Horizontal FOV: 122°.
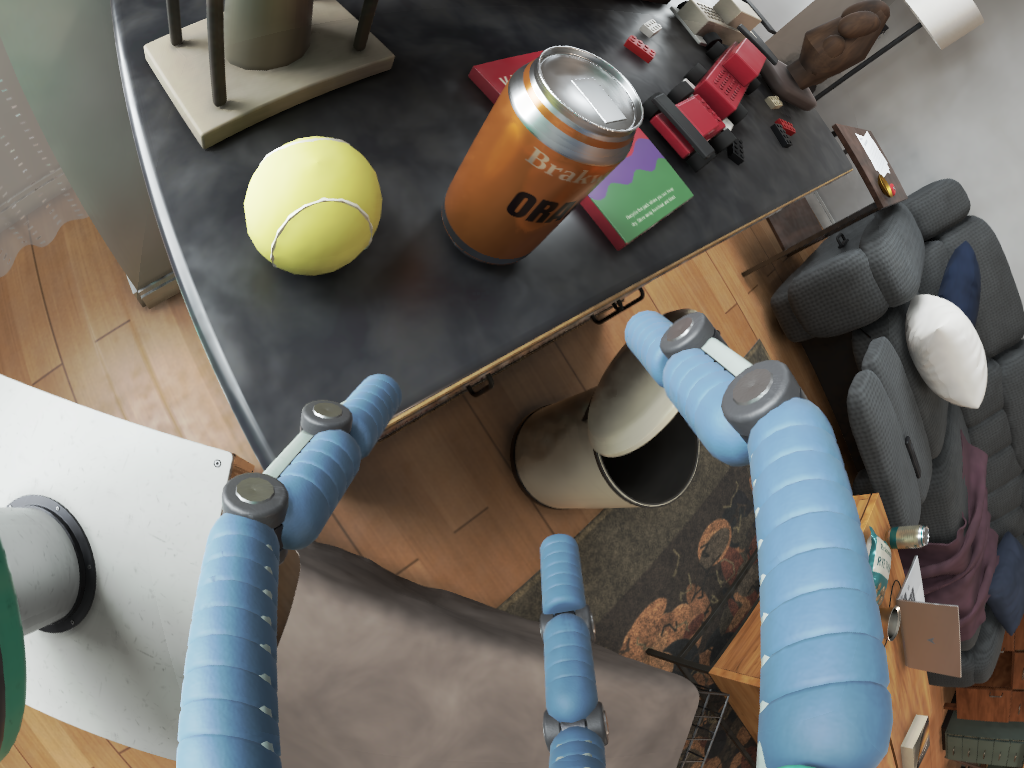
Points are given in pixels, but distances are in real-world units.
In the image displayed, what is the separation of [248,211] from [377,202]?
5.8 cm

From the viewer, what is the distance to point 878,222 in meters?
1.217

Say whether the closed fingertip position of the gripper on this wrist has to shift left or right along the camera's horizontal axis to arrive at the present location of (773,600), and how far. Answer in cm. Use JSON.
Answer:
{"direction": "right", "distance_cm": 2.6}

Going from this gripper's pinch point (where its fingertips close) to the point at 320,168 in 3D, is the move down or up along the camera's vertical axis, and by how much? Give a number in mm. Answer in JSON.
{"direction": "up", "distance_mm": 108}

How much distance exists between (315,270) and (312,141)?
0.189ft

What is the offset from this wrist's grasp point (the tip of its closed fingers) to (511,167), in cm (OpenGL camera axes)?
(-0.6, 11.1, -2.1)

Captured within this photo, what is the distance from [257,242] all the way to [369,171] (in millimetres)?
58

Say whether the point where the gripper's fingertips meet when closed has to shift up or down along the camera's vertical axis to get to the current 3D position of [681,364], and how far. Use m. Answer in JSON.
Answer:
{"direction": "up", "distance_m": 0.025}

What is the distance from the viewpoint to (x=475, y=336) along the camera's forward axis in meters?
0.256

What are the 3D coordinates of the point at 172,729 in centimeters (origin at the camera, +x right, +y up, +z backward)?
(-47.3, -48.1, -42.8)

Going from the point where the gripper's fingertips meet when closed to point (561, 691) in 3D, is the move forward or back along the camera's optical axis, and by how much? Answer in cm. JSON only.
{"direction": "back", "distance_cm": 4.5}

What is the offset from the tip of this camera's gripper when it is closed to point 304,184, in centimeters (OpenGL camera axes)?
(-8.9, 10.1, -0.3)

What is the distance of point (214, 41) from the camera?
162 millimetres

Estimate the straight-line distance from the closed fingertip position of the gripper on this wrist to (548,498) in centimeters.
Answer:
86.8

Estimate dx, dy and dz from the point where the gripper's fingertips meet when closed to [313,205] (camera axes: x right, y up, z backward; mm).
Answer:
(-85, 92, -7)

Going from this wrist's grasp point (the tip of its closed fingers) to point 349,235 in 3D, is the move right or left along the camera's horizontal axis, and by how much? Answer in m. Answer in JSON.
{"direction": "left", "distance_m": 0.075}

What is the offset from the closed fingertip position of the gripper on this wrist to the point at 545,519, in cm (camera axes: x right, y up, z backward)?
(7.1, -29.2, -91.5)

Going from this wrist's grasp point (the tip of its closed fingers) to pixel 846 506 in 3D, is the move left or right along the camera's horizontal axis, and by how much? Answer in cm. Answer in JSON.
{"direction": "right", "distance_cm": 3.9}

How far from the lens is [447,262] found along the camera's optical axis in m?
0.259

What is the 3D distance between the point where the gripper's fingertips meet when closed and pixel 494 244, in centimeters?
11.7
